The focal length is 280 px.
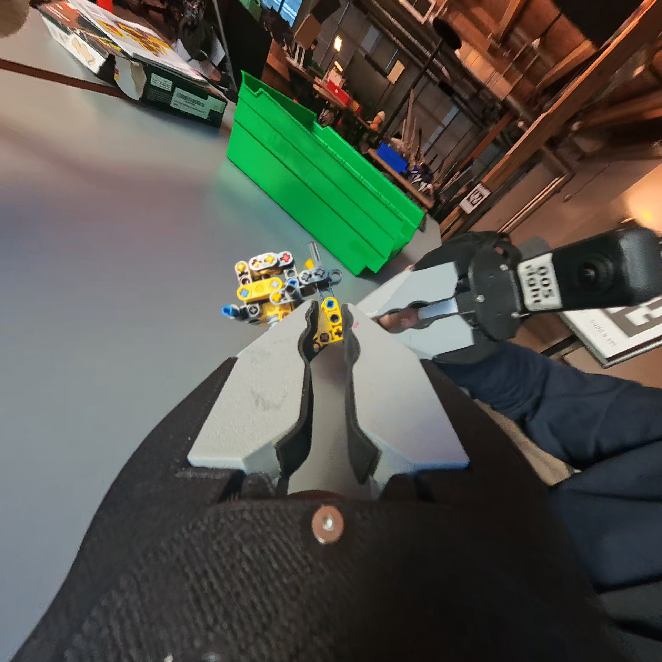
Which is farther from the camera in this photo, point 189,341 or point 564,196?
point 564,196

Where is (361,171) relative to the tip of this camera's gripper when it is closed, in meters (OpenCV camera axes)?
(0.057, -0.286, 0.372)

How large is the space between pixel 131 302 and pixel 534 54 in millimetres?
7193

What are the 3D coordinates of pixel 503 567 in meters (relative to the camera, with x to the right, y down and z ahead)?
(0.028, 0.038, 0.045)

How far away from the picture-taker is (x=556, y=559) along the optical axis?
0.049m

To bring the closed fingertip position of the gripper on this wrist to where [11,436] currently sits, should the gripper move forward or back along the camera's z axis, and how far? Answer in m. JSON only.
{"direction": "back", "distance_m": 0.044}

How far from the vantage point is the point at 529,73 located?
4.845 meters

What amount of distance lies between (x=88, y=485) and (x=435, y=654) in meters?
0.136

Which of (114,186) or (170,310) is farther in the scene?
(114,186)

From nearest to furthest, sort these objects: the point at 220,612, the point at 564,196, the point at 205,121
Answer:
the point at 220,612 < the point at 205,121 < the point at 564,196

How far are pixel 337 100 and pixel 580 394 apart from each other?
186.62 inches

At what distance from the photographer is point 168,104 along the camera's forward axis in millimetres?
380

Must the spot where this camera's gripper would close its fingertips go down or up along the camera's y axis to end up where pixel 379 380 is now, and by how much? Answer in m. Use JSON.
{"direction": "down", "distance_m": 0.030}

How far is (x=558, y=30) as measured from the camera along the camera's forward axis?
3.929m

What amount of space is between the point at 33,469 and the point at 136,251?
0.492 ft

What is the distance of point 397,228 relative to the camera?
0.350 m

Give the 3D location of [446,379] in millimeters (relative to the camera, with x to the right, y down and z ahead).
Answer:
(36, 15, 86)

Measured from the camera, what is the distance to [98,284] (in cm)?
16.9

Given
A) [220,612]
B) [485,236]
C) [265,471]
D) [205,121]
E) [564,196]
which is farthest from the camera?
[564,196]

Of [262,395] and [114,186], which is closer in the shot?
[262,395]

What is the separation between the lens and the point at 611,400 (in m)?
0.327

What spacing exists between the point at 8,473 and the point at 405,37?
23.940 ft

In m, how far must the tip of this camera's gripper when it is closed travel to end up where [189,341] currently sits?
0.099

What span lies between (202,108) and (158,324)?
0.423m

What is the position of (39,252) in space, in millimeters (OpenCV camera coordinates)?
(-169, -46, 161)

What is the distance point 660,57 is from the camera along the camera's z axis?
10.383 feet

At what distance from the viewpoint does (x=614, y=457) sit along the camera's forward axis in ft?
1.003
